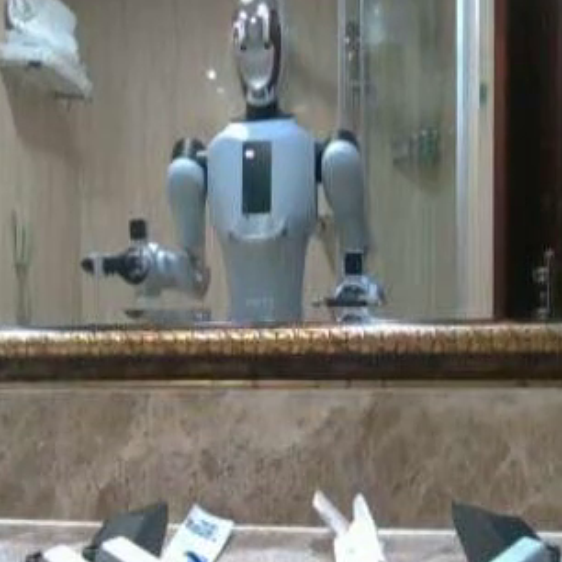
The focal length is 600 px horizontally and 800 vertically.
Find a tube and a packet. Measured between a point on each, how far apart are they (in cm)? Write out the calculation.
Tube: pixel (206, 537), depth ≈ 65.6 cm
Packet: pixel (351, 544), depth ≈ 58.4 cm
Difference across the image ≈ 15.1 cm
Depth difference = 65.6 − 58.4 = 7.2 cm
Total distance = √(difference across the image² + depth difference²) = √(15.1² + 7.2²) = 16.7 cm
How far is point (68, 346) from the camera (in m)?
0.698
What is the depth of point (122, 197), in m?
3.119
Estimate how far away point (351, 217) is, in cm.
152.4
